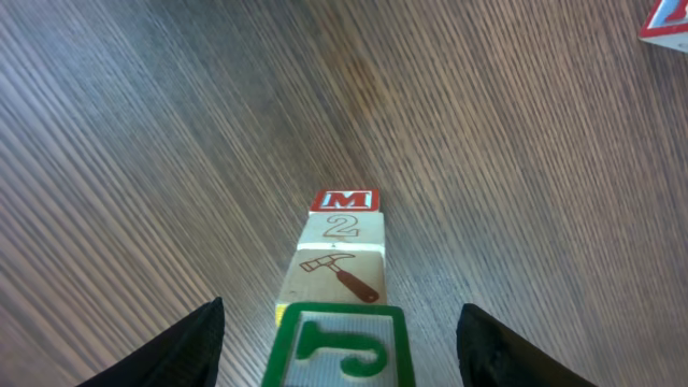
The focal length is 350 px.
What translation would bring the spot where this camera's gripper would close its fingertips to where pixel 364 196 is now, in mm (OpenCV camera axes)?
(12, -33, 71)

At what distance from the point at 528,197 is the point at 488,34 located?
0.256 feet

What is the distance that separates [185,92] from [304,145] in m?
0.06

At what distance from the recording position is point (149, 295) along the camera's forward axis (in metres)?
0.21

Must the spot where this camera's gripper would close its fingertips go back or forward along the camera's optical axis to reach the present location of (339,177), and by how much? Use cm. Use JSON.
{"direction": "forward", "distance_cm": 8.0}

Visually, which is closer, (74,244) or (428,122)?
(428,122)

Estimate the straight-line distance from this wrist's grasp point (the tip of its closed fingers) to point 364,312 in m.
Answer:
0.01

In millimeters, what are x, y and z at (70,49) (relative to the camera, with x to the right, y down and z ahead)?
(-129, -68, 165)

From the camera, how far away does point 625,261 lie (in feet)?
0.57

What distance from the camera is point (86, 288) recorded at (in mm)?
213

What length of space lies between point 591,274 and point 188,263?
0.718 feet

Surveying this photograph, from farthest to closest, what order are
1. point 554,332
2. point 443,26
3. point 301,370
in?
point 554,332
point 443,26
point 301,370

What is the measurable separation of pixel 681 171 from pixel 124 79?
26.5 centimetres

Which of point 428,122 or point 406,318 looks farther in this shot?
point 406,318

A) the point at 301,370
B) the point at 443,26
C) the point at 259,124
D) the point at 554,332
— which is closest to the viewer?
the point at 301,370

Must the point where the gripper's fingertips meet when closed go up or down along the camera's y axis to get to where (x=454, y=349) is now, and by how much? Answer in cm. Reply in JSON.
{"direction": "down", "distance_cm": 5.7}

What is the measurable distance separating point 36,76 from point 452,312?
0.814 feet

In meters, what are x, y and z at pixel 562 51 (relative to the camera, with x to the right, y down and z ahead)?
(0.094, -0.060, 0.146)

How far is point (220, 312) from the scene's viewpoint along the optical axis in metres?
0.10

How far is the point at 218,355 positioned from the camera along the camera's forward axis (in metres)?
0.09

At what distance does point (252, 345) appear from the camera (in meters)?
0.22

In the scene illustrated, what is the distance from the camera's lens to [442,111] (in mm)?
159

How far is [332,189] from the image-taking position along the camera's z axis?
17.7 cm

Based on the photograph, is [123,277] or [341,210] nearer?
[341,210]

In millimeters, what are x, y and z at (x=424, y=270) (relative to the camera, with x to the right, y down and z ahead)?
(45, 42, 187)

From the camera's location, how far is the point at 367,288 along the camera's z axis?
9.8 centimetres

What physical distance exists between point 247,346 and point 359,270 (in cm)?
14.7
